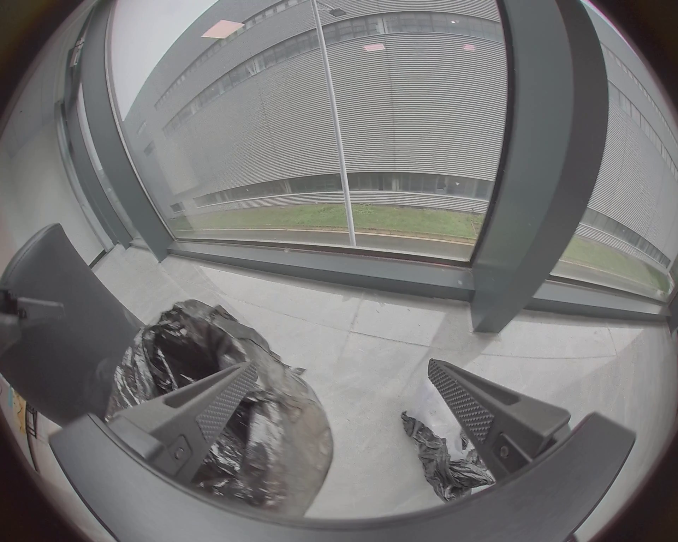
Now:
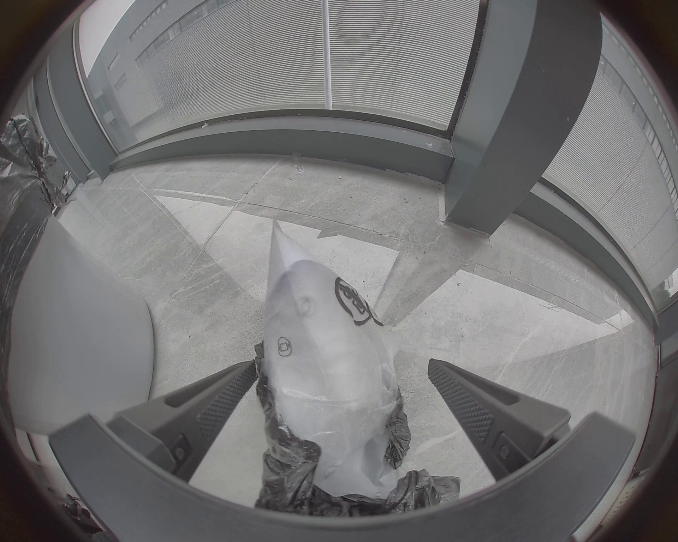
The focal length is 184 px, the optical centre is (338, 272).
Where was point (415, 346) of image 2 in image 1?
hidden
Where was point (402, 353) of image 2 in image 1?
hidden
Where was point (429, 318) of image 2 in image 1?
hidden
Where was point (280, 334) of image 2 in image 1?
[428, 411]
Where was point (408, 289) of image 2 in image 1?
hidden
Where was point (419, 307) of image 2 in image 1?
hidden
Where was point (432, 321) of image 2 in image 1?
hidden
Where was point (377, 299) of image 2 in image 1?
hidden
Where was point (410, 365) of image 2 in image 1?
hidden
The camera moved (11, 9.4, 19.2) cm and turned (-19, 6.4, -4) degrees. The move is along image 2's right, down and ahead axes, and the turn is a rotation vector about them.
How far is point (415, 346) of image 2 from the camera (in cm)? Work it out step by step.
Same point in image 1: hidden, so can't triangulate
Estimated depth ~ 15.6 cm
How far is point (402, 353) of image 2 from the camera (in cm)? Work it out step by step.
Same point in image 1: hidden, so can't triangulate
Estimated depth ~ 15.3 cm
